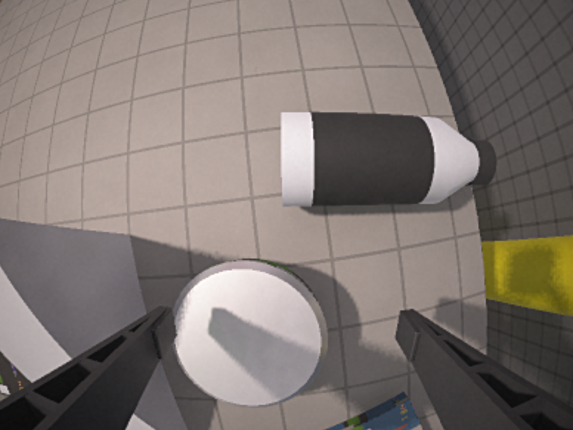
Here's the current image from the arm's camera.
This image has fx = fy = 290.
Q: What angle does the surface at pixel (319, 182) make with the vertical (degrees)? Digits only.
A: 47
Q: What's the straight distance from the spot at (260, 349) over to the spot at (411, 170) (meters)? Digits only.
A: 0.117
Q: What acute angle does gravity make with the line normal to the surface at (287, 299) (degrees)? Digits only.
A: 0
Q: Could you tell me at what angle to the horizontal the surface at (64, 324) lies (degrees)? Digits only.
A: 90
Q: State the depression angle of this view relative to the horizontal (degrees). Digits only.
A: 84
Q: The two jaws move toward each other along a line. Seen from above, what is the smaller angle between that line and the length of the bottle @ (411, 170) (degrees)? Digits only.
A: 2
